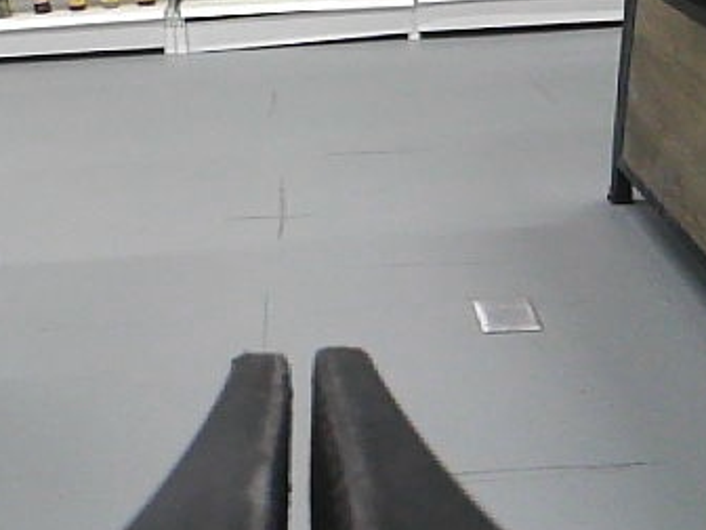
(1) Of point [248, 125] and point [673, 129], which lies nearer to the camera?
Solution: Point [673, 129] is nearer the lens.
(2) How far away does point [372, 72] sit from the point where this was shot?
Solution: Estimated at 3.55 metres.
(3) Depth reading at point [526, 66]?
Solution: Point [526, 66] sits about 3.55 metres away.
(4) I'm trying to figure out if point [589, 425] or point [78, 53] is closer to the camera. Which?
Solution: It's point [589, 425].
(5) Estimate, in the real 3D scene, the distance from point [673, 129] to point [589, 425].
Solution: Straight line: 0.69 metres.
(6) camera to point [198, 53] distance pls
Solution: Roughly 3.85 metres.
